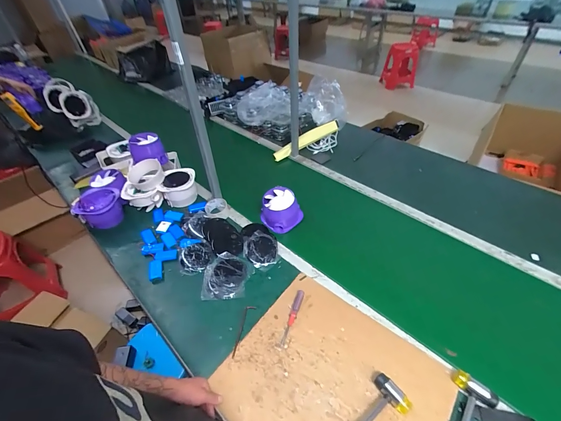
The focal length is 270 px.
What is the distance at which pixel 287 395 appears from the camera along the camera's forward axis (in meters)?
0.616

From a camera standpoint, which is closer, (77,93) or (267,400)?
(267,400)

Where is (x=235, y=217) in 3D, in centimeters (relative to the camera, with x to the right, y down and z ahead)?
(-17.4, 2.5, 104.0)

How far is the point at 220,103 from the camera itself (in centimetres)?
151.6

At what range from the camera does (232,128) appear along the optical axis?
158.6cm

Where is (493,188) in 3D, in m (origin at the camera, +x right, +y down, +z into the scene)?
(0.850, -0.089, 1.086)

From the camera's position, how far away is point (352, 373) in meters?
0.646

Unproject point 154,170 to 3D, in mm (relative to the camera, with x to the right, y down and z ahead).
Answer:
(-500, -159, 1081)

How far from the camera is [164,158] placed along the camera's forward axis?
3.722 feet

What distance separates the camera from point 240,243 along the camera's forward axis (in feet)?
3.011

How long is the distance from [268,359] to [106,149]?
44.67 inches

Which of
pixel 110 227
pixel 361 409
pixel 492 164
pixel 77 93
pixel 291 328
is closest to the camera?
pixel 361 409

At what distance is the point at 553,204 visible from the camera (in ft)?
3.330

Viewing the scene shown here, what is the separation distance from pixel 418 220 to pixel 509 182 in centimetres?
49.3

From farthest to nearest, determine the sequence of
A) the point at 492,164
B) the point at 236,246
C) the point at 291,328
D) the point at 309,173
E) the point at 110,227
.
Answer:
the point at 492,164
the point at 309,173
the point at 110,227
the point at 236,246
the point at 291,328

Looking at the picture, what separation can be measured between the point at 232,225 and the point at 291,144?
53.3 centimetres

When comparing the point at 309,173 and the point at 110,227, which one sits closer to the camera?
the point at 110,227

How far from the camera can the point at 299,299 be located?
0.758 meters

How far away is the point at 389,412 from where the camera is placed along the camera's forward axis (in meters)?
0.588

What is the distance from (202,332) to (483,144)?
190.0 cm

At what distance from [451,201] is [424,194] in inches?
4.16

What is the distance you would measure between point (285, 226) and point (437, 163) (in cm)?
75.7
